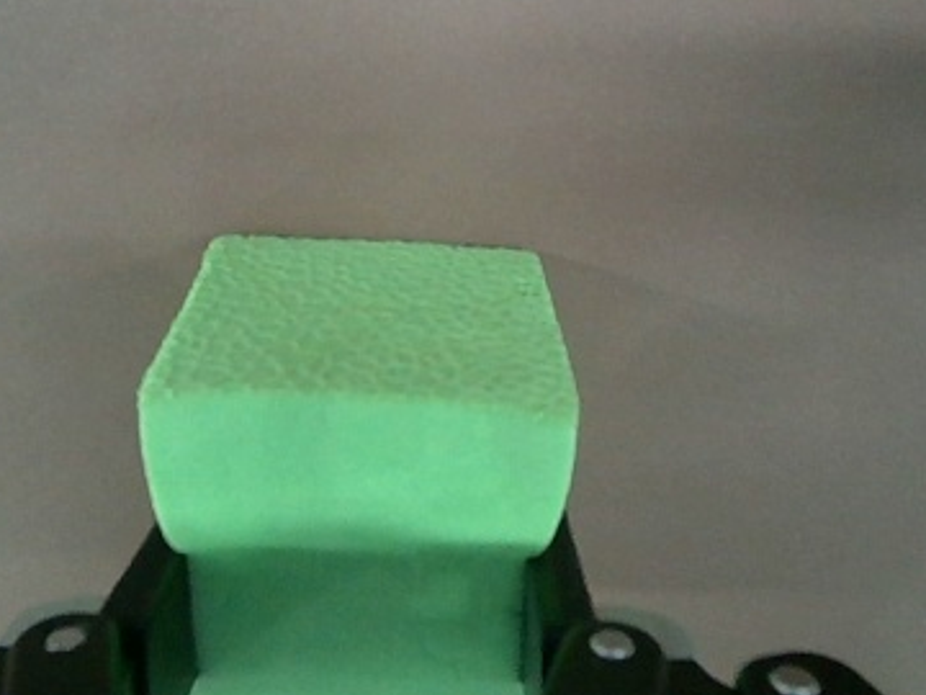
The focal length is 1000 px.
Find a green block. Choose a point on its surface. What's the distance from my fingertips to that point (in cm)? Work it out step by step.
Where the fingertips would meet: at (364, 586), depth ≈ 16.4 cm
Green block: at (358, 405), depth ≈ 13.2 cm
Forward = object depth - fingertip depth = 13.2 - 16.4 = -3.2 cm
Right of the fingertips ≈ 0.1 cm
Down from the fingertips ≈ -3.6 cm
Distance = √(forward² + right² + down²) = √((-3.2)² + 0.1² + (-3.6)²) = 4.8 cm
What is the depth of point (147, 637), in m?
0.12
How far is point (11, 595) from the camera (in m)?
0.21
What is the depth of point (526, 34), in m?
0.17
